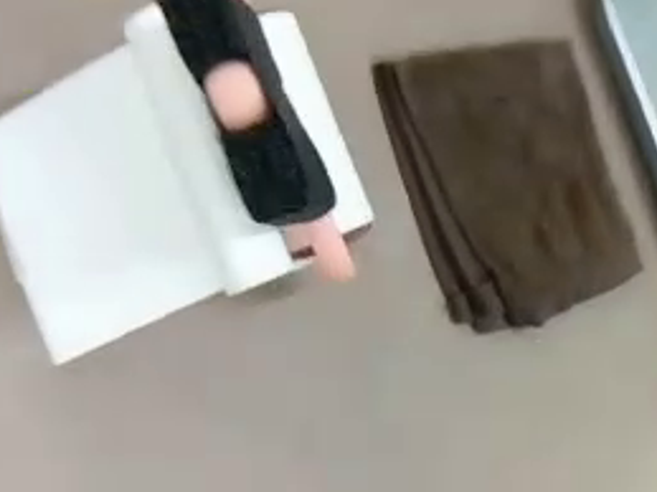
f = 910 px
Which lies at a shorter distance from the camera: the surface at (655, 163) or the surface at (488, 346)? Answer: the surface at (488, 346)
Which lies at a shorter distance from the camera: the surface at (566, 39) or the surface at (110, 303)? Answer: the surface at (110, 303)
Compute the depth of the surface at (579, 163) in camera coordinates. (in m) Answer: 0.581 m
